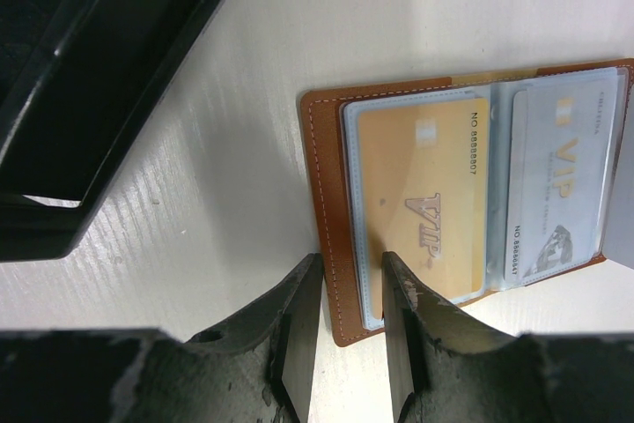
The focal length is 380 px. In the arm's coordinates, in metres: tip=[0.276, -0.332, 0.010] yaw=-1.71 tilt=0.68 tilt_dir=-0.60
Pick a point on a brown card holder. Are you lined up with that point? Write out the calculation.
Brown card holder: pixel (321, 103)
Going straight down, the gripper lands at: (349, 260)
Error right in the picture ≈ -0.009 m
Error up in the picture ≈ 0.059 m
Picture right, in the arm's axes = (cos(yaw), sin(yaw)) = (cos(-1.71), sin(-1.71)) = (-0.139, -0.990)
Picture up, in the arm's axes = (-sin(yaw), cos(yaw)) = (0.990, -0.139)
Move = error right · picture right + error up · picture up = -0.009 · (-0.139, -0.990) + 0.059 · (0.990, -0.139) = (0.060, 0.001) m
New position = tip + move = (0.276, -0.332) + (0.060, 0.001) = (0.336, -0.331) m
Length of the move = √(0.060² + 0.001²) = 0.060 m
Lined up (within 0.02 m)? 0.060 ≥ 0.02, so no
